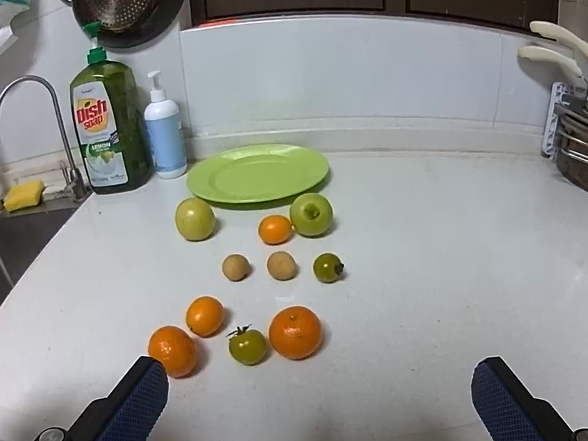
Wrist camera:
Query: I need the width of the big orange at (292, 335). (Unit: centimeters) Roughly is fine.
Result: 4 cm
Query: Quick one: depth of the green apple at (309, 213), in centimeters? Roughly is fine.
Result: 42 cm
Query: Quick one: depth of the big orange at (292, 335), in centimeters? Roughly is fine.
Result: 28 cm
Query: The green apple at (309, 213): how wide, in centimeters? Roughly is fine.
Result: 5 cm
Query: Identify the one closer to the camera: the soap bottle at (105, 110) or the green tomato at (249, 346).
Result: The green tomato
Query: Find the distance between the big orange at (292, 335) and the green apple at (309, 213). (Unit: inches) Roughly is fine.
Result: 7 in
